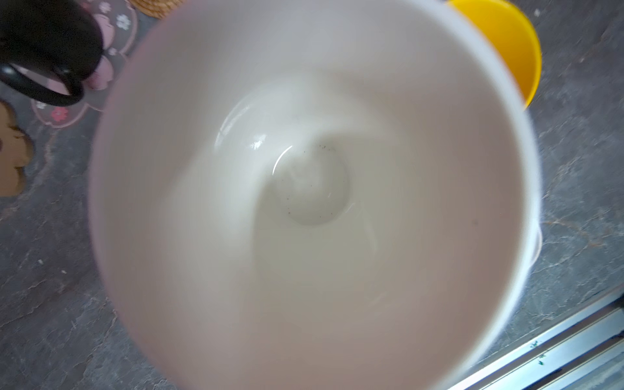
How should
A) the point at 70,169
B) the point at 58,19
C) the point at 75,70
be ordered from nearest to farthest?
the point at 58,19 → the point at 75,70 → the point at 70,169

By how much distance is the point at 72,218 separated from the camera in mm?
251

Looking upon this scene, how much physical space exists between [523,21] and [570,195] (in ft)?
0.664

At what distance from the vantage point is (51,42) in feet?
0.656

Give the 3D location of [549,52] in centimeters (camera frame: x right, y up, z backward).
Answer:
(25.4, 13.9, -23.2)

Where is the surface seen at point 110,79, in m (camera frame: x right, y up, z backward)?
(-0.220, 0.118, -0.243)

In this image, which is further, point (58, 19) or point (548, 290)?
point (548, 290)

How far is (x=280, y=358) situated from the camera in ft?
0.227

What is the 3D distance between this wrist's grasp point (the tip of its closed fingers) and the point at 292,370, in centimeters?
2.9

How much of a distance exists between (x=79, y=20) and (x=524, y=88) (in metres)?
0.385

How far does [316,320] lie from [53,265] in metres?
0.344

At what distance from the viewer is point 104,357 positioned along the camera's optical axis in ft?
0.829

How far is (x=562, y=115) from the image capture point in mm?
232

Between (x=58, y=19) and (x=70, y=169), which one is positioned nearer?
(x=58, y=19)

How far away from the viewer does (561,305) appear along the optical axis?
234 mm

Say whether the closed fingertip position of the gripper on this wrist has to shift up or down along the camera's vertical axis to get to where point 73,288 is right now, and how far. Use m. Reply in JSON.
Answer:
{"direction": "down", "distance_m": 0.051}

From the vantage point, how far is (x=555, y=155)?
0.763ft

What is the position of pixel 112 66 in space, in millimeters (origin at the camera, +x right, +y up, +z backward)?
(-218, 132, -242)

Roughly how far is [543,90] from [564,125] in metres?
0.041

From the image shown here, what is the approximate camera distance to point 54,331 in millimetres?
254

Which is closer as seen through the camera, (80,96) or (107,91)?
(80,96)

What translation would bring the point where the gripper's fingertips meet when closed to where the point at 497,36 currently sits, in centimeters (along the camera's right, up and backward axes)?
(12.7, 14.9, -5.3)

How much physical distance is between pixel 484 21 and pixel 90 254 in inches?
16.46

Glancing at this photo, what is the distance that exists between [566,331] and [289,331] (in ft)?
1.100

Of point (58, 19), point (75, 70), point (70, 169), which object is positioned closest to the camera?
point (58, 19)

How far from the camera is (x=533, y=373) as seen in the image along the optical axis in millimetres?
236

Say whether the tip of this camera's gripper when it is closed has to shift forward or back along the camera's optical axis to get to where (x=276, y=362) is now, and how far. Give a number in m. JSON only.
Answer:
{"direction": "back", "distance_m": 0.026}
